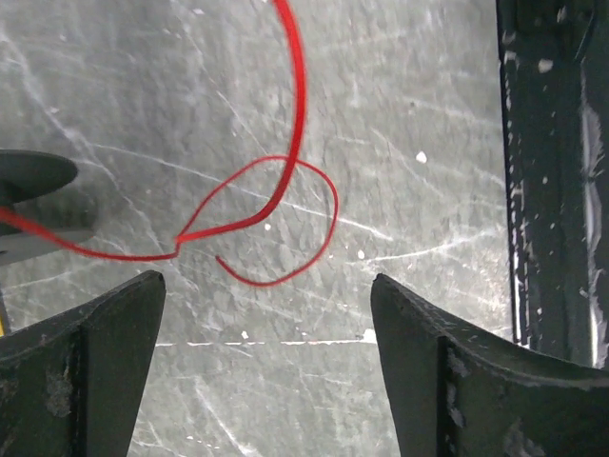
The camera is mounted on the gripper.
1. Who is nearer to the camera, the spot at x=500, y=140 or the spot at x=66, y=427?
the spot at x=66, y=427
2. what is distance of the spot at x=601, y=307 to the camera
37.4 centimeters
3. How big is the depth gap between the spot at x=520, y=286 and the spot at x=498, y=388?
32.2 centimeters
4. How far off is the spot at x=333, y=99 from whoever took this picture?
39.7 centimeters
5. For this image, determine the depth of the spot at x=100, y=188.
42.6 centimeters
6. How far is it from the spot at x=100, y=188 over to the spot at x=601, y=307?
49.7 centimeters
